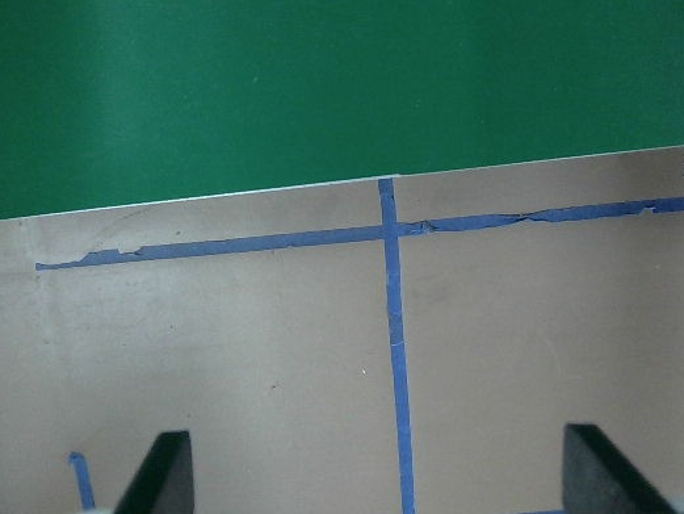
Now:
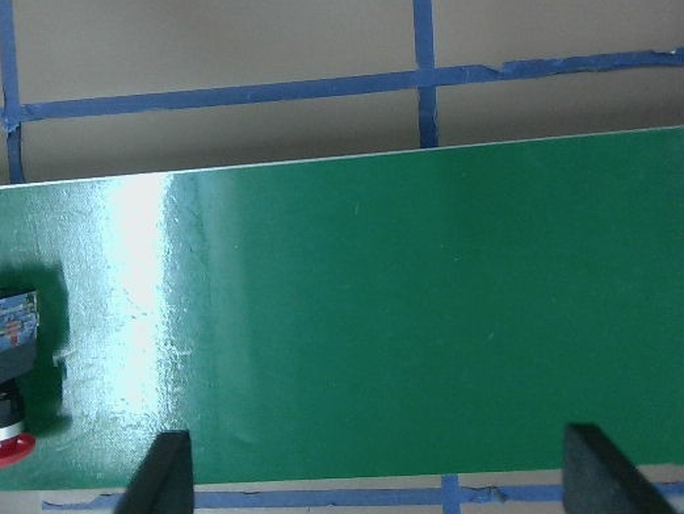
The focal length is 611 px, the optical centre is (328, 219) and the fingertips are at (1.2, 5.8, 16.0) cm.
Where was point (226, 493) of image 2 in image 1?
[202, 243]
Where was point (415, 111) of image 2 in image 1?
out of view
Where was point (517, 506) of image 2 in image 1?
[445, 236]
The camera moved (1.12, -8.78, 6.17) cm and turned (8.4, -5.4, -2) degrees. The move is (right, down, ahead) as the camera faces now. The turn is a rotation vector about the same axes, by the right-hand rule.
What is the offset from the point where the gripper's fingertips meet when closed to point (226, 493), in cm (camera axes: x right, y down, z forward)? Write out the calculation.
In image 1: (202, 243)
Lens distortion: small
With the camera's turn undone = (202, 243) rotated by (-8.4, 5.4, 2) degrees = (257, 329)
Disparity in y = 329 - 493 = -164 px
Pixels from centre = 329 - 219 = 110 px
Depth = (focal length * move down - pixels from centre * move ahead) / disparity = (611 * (-8.78) - 110 * 6.17) / (-164) = (-5364.58 - 678.7) / (-164) = -6043.28 / (-164) = 36.8 cm
Right of the camera = (x - centre x) * depth / focal length = (226 - 328) * 36.8 / 611 = -6.1 cm
Down from the camera = (y - centre y) * depth / focal length = (493 - 219) * 36.8 / 611 = 16.5 cm
Offset = (right, down, depth) - fingertips = (-6.1, 16.5, 36.8) - (1.2, 5.8, 16.0) = (-7.3, 10.7, 20.8) cm
Would closing now pinch that exact spot? no
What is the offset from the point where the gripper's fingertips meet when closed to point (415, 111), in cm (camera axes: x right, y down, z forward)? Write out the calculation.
In image 1: out of view, so can't triangulate
Depth ≈ 33.9 cm
Right of the camera = (x - centre x) * depth / focal length = (415 - 328) * 33.9 / 611 = 4.8 cm
Down from the camera = (y - centre y) * depth / focal length = (111 - 219) * 33.9 / 611 = -6.0 cm
Offset = (right, down, depth) - fingertips = (4.8, -6.0, 33.9) - (1.2, 5.8, 16.0) = (3.6, -11.8, 17.9) cm
Would closing now pinch that exact spot? no
